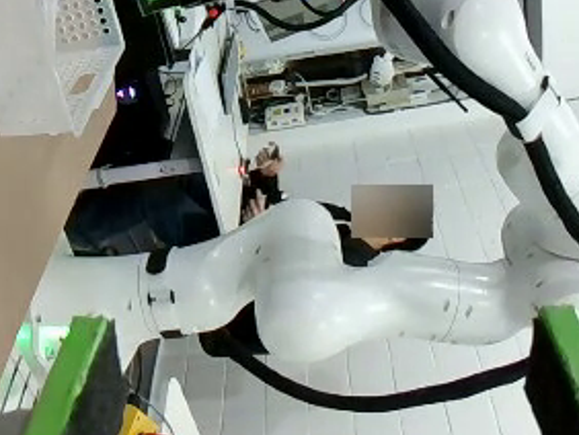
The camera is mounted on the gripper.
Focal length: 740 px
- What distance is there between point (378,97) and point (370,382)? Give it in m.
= 2.36
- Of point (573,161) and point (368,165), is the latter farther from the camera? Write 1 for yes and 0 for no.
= 1
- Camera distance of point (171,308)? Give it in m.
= 0.89
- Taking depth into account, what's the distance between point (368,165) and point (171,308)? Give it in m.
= 3.78
